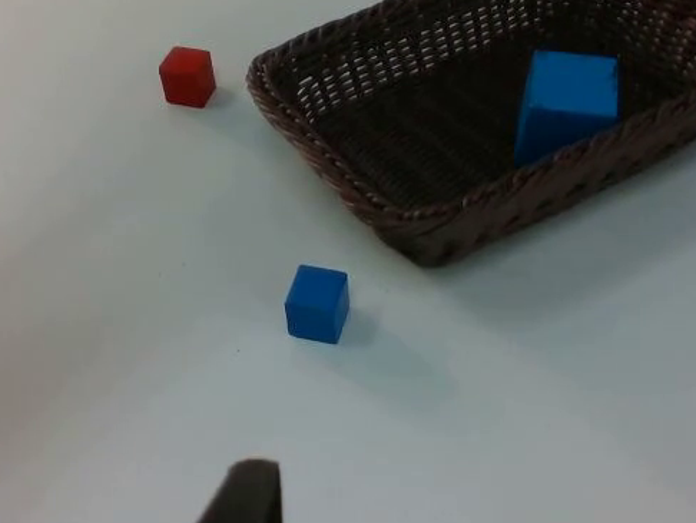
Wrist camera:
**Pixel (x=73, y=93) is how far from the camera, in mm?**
Pixel (x=73, y=93) sits about 638 mm away.

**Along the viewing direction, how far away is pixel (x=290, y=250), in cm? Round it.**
Depth: 53 cm.

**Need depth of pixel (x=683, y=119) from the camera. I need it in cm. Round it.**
That's 51 cm.

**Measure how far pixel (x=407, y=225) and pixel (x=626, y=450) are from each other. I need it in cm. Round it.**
Roughly 16 cm.

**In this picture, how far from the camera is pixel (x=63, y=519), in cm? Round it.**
Roughly 42 cm from the viewpoint.

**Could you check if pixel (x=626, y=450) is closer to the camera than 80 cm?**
Yes.

